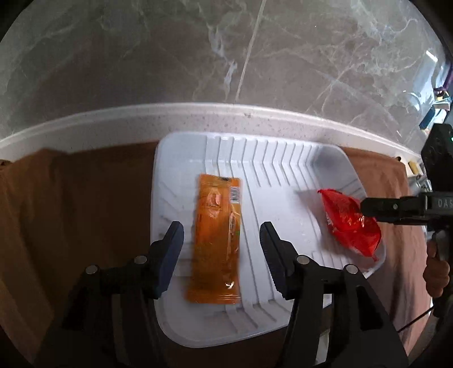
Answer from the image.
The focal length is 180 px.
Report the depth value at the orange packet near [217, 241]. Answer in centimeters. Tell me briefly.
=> The orange packet near [217, 241] is at a depth of 14.4cm.
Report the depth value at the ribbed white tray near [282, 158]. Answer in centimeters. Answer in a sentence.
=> The ribbed white tray near [282, 158] is at a depth of 21.9cm.
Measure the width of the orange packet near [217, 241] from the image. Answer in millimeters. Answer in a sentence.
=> The real width of the orange packet near [217, 241] is roughly 40mm.
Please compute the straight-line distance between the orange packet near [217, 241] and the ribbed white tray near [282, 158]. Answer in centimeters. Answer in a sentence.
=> The segment joining the orange packet near [217, 241] and the ribbed white tray near [282, 158] has a length of 13.9cm.
